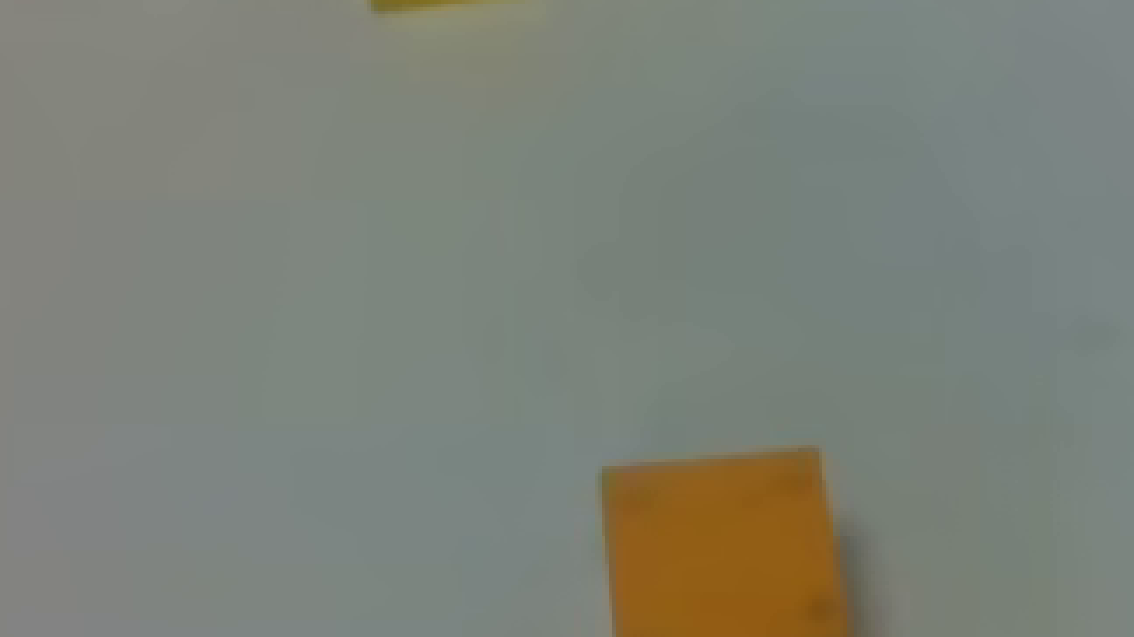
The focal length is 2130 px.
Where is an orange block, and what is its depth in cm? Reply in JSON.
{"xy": [722, 603], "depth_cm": 35.8}
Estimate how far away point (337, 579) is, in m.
0.403
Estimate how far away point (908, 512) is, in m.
0.412
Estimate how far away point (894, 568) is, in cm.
40.4
